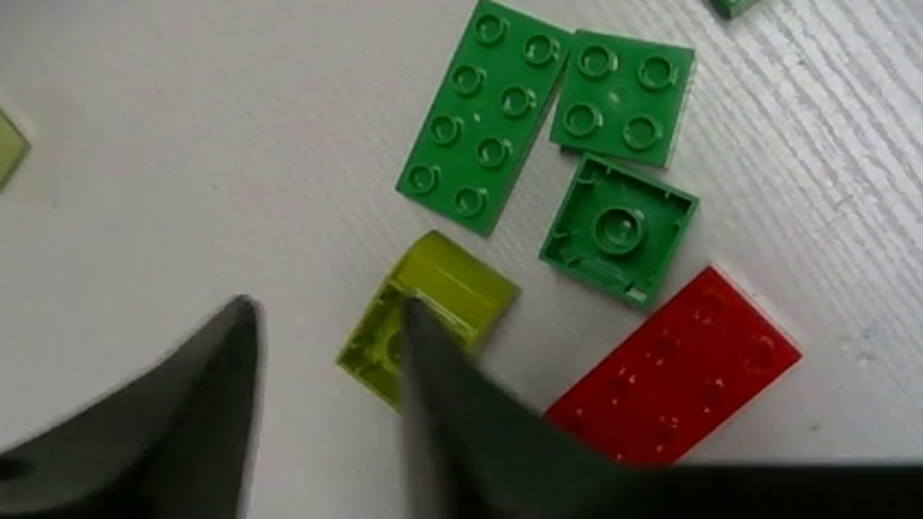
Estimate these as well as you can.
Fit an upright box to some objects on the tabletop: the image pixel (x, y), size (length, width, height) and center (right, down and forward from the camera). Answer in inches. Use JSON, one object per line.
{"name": "green toy block", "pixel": [616, 230], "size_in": [1.3, 1.3, 0.9], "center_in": [1.7, -0.3, 9.5]}

